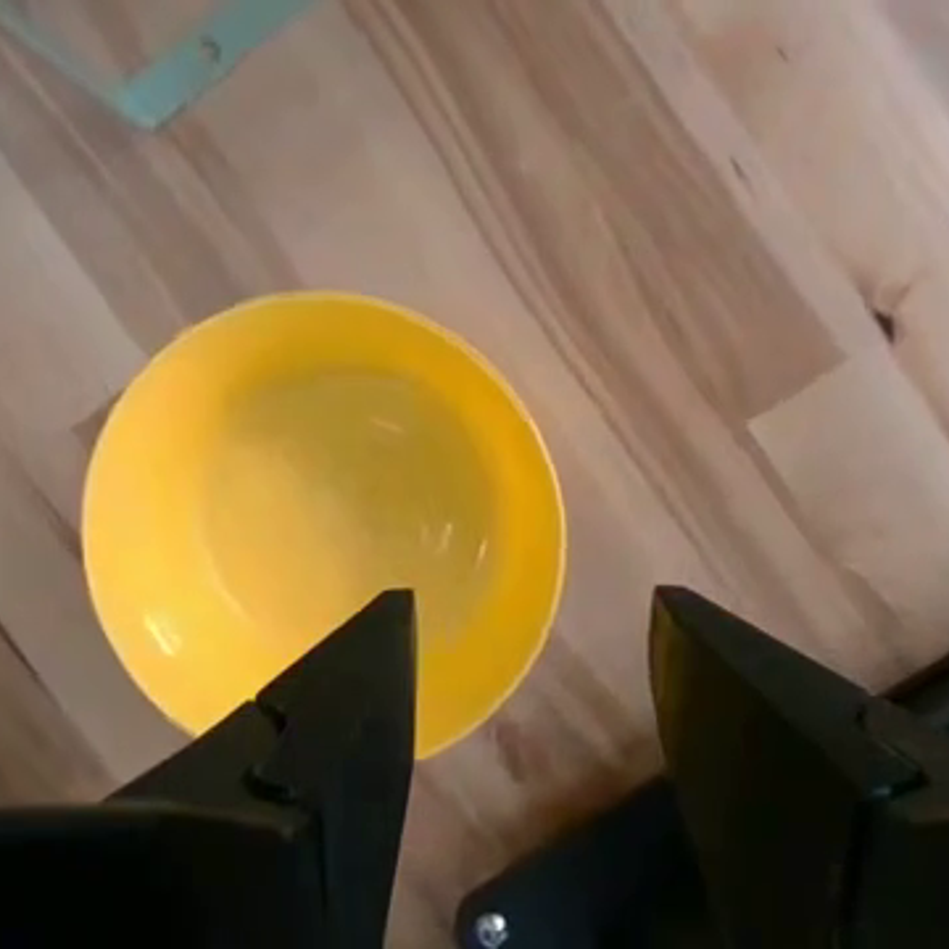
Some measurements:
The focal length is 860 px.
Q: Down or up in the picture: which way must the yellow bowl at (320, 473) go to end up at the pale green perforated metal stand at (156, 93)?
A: Up.
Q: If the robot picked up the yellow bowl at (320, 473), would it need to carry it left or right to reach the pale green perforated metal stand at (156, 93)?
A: Left.
